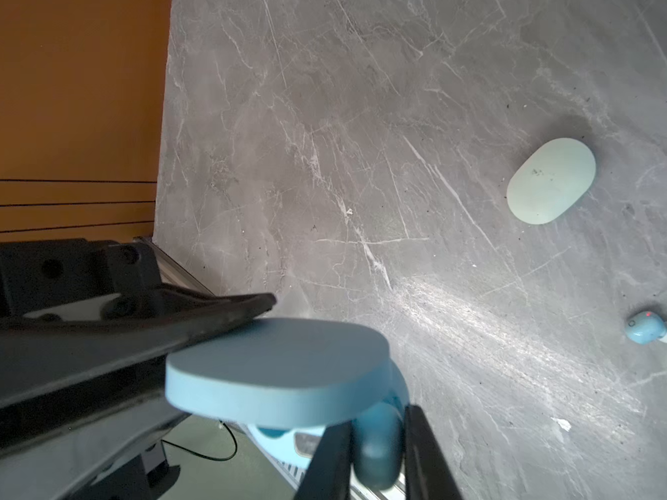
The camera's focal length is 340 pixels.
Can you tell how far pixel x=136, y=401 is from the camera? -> 9.4 cm
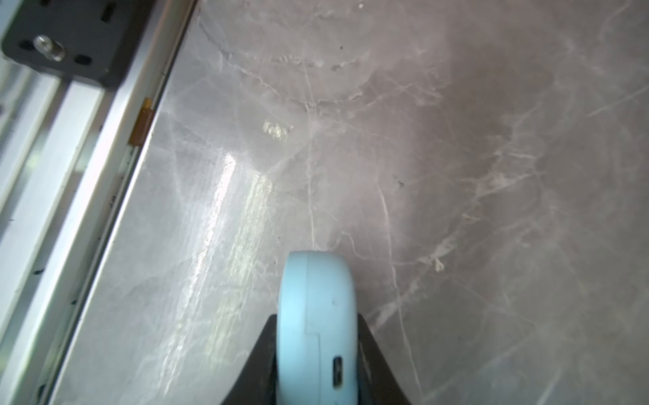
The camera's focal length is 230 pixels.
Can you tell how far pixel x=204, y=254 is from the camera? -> 13.6 cm
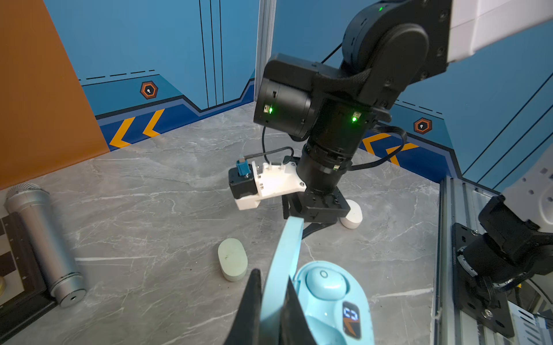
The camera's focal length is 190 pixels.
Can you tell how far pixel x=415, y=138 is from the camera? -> 59.8 cm
